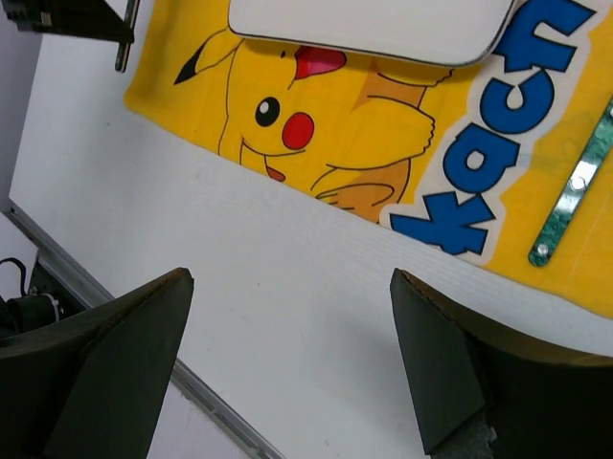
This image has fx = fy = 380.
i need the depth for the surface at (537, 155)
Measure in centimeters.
It's about 24.9 cm away.
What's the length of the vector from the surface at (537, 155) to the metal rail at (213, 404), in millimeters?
Just about 382 mm.
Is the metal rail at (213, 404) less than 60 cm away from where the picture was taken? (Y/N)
Y
